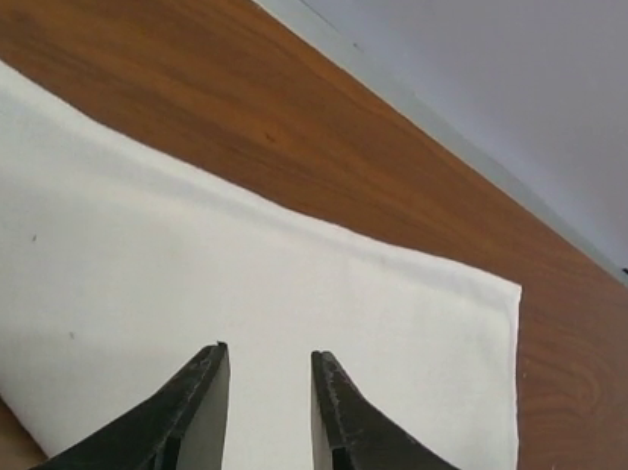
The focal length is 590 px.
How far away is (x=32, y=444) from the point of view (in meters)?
0.179

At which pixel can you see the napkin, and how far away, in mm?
[263, 263], 265 mm

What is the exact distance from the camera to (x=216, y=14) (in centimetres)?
25.8

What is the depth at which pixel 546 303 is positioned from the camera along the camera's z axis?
1.802 ft

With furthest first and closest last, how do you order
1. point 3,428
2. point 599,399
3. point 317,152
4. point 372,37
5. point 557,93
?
point 599,399 > point 557,93 > point 372,37 > point 317,152 > point 3,428

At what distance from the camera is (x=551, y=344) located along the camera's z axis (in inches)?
21.74

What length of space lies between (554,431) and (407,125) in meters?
0.342

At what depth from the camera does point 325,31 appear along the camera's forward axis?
339 millimetres

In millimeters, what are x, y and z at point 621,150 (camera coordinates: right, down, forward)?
(244, -67, 476)

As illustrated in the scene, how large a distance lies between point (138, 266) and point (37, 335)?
0.146 ft

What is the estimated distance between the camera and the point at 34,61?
0.633 ft

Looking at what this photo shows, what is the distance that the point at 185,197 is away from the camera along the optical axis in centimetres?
23.5

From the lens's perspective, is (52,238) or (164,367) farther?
(164,367)

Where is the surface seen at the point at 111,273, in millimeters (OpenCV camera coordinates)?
(-71, 14, 206)

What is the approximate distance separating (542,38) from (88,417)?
1.008 feet

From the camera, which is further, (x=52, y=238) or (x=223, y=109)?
(x=223, y=109)

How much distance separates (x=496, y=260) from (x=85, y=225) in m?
0.348

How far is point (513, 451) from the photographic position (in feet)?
1.521
